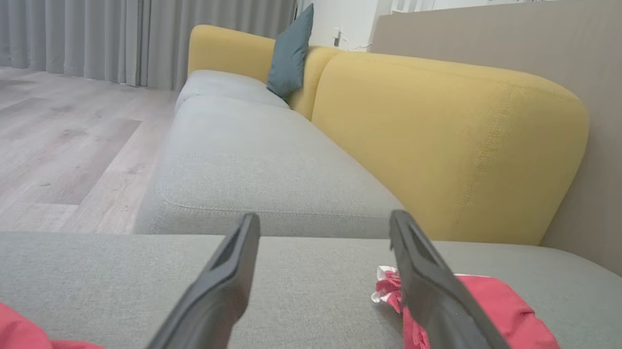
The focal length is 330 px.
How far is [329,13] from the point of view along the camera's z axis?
251.7 cm

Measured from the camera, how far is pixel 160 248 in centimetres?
39.5

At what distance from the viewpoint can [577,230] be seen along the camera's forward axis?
735mm

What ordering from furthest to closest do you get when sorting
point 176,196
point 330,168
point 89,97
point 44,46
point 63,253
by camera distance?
1. point 44,46
2. point 89,97
3. point 330,168
4. point 176,196
5. point 63,253

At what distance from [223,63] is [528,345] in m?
2.748

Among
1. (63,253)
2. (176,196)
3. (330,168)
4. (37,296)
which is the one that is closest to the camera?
(37,296)

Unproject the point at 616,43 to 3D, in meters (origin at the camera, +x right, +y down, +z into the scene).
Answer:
(0.675, -0.291, 0.705)

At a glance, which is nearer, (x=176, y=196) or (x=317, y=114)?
(x=176, y=196)

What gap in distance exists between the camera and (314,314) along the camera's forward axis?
0.315 metres

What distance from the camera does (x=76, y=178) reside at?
128.9 cm

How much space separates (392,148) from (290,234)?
44.1 centimetres

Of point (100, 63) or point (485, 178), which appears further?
point (100, 63)

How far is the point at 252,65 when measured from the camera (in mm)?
2711

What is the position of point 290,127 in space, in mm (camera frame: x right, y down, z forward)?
(-70, -166, 1190)

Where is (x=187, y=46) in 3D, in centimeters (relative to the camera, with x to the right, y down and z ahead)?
(-119.6, -124.9, 333.7)

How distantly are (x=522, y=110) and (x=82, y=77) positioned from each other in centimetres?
364.3

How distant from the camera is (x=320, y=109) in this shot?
1.536m

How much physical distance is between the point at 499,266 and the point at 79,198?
1269mm

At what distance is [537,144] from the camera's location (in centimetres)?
65.0

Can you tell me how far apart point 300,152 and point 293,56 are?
106.6 centimetres

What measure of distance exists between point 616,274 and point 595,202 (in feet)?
0.525

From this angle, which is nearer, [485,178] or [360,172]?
[485,178]

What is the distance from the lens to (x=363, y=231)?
0.675m
